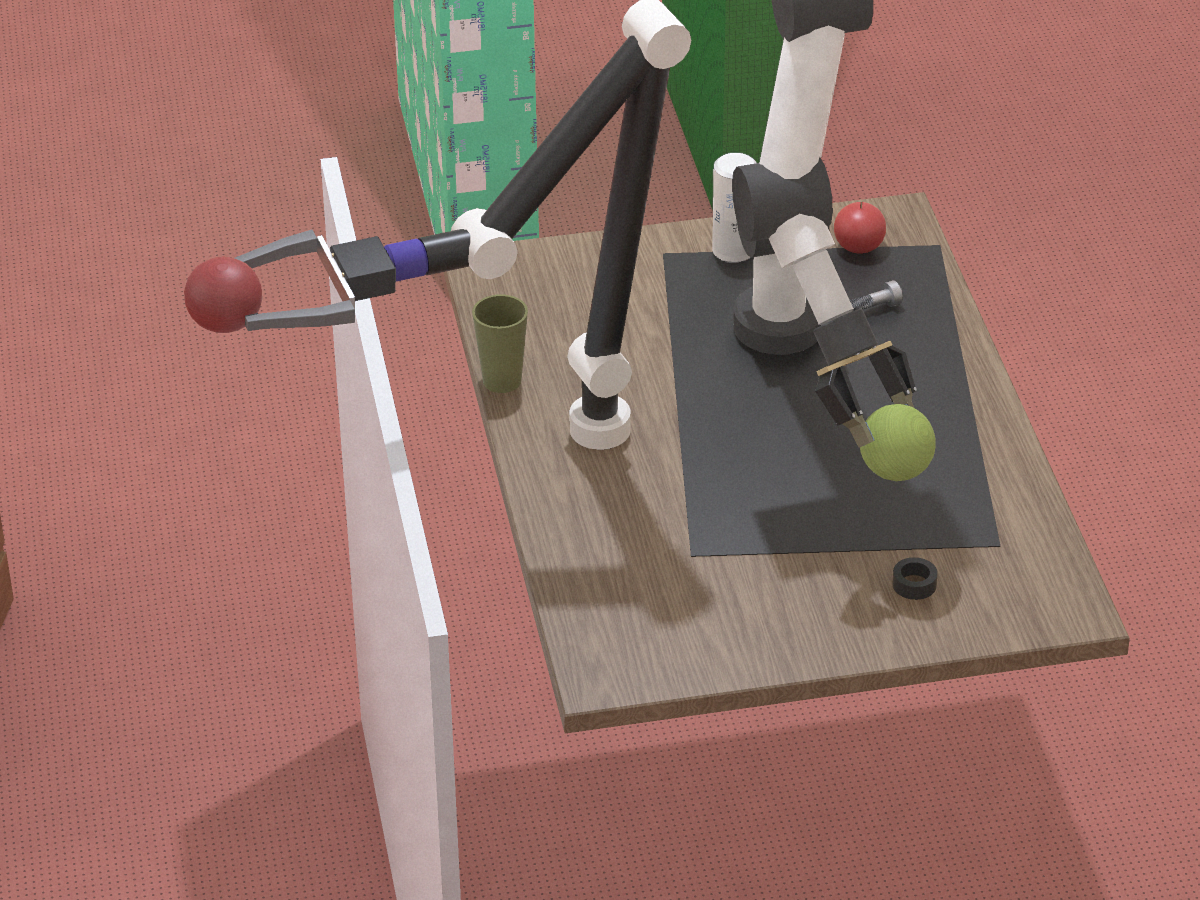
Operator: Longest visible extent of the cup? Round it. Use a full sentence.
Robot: In real life, the cup is about 0.1 metres long.
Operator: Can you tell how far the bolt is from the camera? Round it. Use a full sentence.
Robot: Along the camera's viewing axis, the bolt is 4.1 metres out.
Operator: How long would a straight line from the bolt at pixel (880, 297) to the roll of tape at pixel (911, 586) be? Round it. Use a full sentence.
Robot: The real-world distance between the bolt at pixel (880, 297) and the roll of tape at pixel (911, 586) is approximately 0.5 metres.
